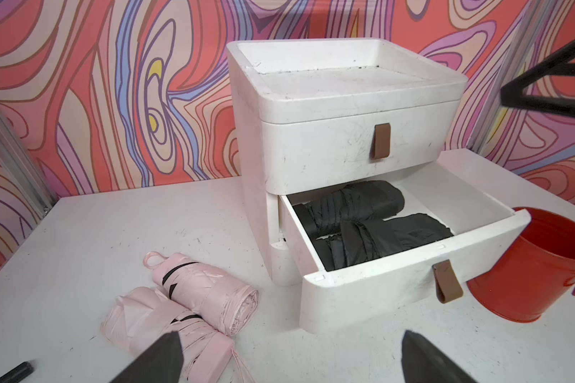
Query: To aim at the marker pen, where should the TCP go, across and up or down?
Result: I'd say 0.303 metres left and 0.183 metres down.
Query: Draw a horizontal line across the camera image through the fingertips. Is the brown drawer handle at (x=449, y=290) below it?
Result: No.
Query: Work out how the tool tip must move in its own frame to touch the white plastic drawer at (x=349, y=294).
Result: Move 0.052 metres right, 0.067 metres down and 0.094 metres forward.
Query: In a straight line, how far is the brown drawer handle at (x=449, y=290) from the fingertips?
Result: Close to 0.206 metres.
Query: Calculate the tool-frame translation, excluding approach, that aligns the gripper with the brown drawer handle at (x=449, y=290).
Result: The alignment correction needed for the brown drawer handle at (x=449, y=290) in the tool frame is 0.154 metres right and 0.080 metres down.
